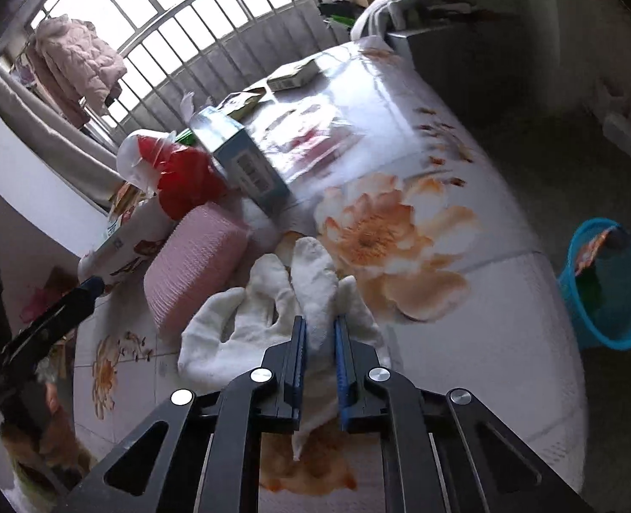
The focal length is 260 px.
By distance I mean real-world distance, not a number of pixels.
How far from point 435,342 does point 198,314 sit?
0.433ft

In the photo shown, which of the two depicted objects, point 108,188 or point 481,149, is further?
point 108,188

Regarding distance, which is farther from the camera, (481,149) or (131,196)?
(131,196)

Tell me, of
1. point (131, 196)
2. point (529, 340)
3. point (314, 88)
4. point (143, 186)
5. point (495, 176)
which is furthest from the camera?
point (131, 196)

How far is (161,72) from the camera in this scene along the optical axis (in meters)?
1.317

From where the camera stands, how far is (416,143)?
0.536ft

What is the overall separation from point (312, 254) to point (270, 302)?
39mm

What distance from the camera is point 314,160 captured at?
201 mm

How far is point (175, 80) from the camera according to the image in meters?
1.417

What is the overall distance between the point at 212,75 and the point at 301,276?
6.713ft

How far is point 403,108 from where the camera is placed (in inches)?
7.51

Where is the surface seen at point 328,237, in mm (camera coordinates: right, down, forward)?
(8, -11, 157)

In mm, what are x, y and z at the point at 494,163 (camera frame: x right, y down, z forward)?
(128, -68, 148)

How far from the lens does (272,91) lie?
13.36 inches

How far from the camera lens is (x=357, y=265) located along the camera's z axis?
13.9 centimetres

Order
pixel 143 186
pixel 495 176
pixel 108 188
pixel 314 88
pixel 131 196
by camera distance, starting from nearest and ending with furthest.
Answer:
pixel 495 176 → pixel 143 186 → pixel 314 88 → pixel 131 196 → pixel 108 188

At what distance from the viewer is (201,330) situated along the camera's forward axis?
0.456 ft

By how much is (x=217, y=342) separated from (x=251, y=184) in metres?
0.114

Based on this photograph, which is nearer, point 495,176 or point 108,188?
point 495,176

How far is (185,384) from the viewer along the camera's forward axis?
0.488 ft

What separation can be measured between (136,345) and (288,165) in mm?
215

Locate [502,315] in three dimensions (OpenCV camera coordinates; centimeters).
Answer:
(8.4, 2.6, 9.4)

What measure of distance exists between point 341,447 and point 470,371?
0.067 m
